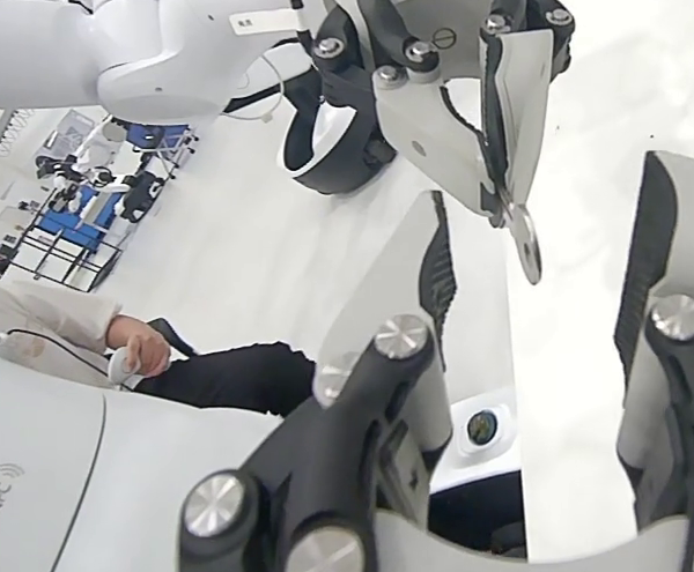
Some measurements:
how far between point (x=543, y=520) and point (x=602, y=79)
[m] Just the number. 0.304
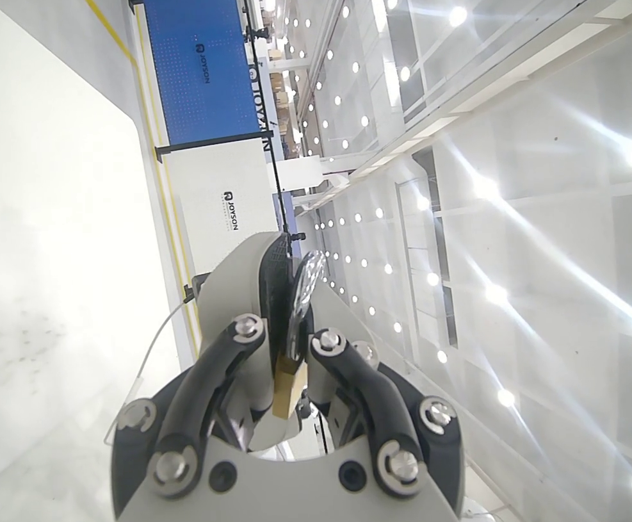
how far between point (x=416, y=2) and the blue panel @ (x=200, y=80)
[m] Just the number. 5.396
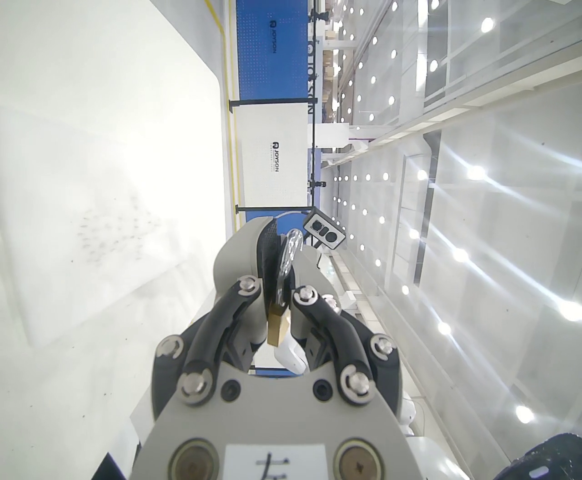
how far between point (x=492, y=440) and point (x=241, y=22)
[m] Just the number. 9.582
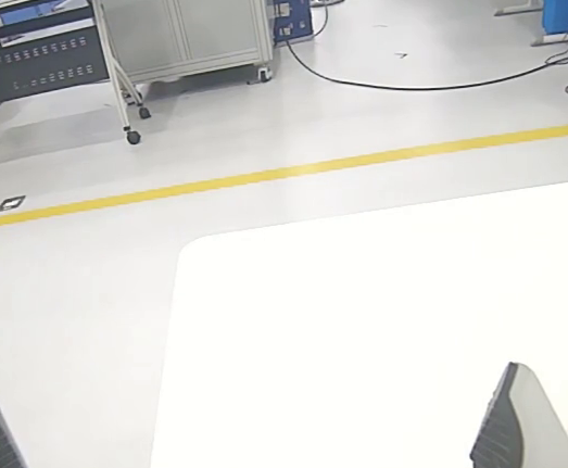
how far between point (x=153, y=189) and point (x=401, y=122)
[m] Just the number. 1.107
